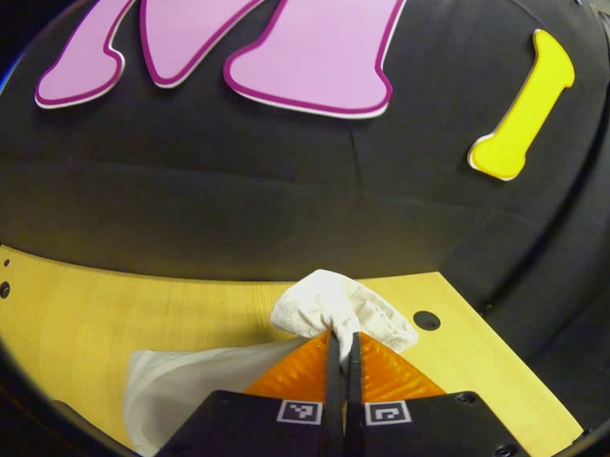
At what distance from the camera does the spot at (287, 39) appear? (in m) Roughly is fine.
Maybe 0.15 m.
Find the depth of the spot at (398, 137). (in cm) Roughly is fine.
About 24 cm from the camera.
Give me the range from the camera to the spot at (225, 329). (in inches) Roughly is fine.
The depth is 13 in.
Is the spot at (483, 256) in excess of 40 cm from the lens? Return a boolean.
True
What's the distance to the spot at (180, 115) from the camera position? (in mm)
Roughly 182 mm from the viewpoint.
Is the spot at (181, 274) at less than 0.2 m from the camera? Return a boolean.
False
